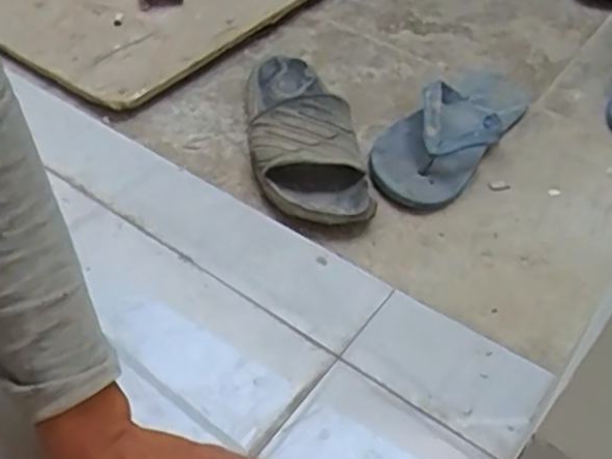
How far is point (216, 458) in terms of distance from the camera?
1.393 feet

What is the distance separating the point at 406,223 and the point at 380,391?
22.5cm

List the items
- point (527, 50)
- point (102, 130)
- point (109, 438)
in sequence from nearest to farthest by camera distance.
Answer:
point (109, 438) → point (102, 130) → point (527, 50)

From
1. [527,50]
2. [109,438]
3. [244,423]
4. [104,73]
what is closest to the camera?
[109,438]

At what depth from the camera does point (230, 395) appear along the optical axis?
48.8 cm

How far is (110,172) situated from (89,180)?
22 millimetres

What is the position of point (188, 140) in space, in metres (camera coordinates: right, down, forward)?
(-0.128, -0.097, 0.753)

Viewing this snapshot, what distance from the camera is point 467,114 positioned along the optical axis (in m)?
0.812

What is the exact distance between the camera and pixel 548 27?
981 millimetres

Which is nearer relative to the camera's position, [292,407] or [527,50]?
[292,407]

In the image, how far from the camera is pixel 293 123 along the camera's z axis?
2.265ft

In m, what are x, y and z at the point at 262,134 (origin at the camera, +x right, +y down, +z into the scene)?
(-0.044, -0.094, 0.695)

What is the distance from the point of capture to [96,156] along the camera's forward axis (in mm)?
648

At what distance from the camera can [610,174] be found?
2.501 ft

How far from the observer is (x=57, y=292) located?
1.276 ft

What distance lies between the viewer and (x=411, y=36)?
94.2 centimetres

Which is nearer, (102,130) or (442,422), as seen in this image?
(442,422)

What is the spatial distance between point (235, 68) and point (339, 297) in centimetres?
41.8

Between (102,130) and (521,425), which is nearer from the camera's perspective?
(521,425)

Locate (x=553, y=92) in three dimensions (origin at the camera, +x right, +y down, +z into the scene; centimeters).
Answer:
(31.0, -17.2, 88.9)

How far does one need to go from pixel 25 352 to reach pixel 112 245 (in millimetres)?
205

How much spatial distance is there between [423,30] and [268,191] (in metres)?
0.427

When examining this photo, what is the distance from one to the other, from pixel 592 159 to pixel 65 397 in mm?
617
